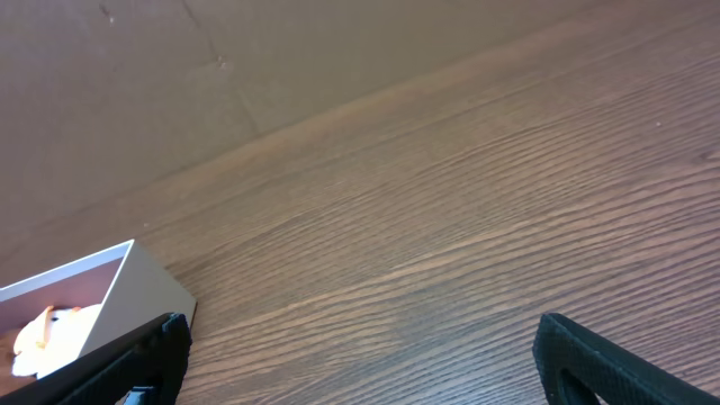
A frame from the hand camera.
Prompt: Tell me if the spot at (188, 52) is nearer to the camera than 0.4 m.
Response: No.

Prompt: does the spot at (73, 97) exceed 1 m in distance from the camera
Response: No.

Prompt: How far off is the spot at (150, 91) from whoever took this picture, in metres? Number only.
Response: 0.545

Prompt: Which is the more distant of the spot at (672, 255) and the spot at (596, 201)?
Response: spot at (596, 201)

